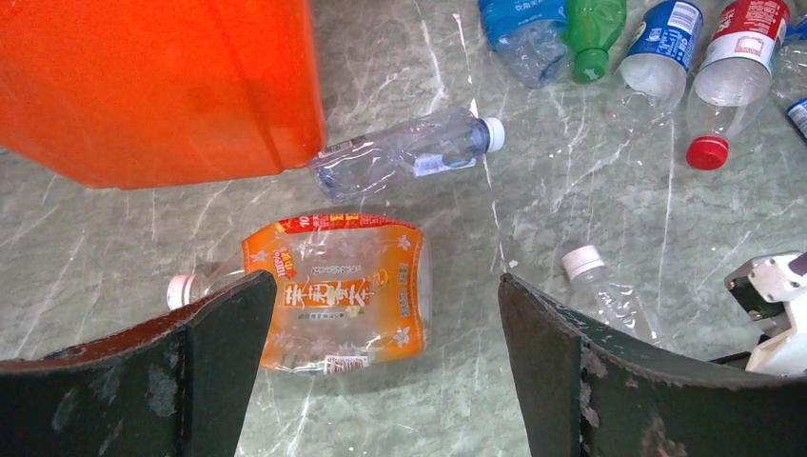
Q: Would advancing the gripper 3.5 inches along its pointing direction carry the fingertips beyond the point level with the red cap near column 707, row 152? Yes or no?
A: no
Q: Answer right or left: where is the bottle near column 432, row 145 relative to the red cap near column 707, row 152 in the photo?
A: left
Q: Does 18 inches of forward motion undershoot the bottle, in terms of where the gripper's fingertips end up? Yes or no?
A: no
